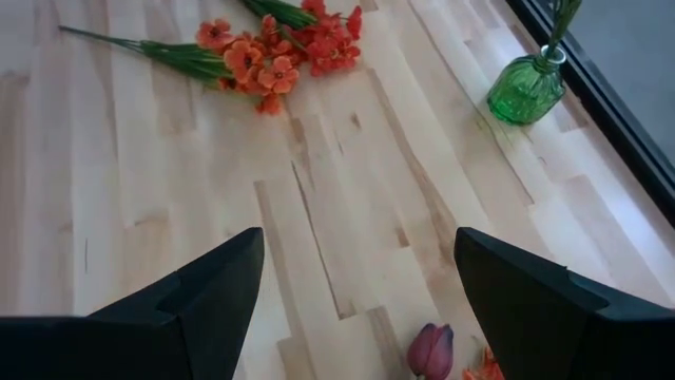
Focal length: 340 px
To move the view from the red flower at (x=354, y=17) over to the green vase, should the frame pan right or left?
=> right
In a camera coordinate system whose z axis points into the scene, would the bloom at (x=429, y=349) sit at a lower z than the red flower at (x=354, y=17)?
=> yes
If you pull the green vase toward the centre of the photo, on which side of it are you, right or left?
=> left
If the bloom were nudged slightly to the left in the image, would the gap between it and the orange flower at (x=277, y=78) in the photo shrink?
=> yes
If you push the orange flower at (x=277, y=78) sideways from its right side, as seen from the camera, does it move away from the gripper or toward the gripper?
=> away from the gripper
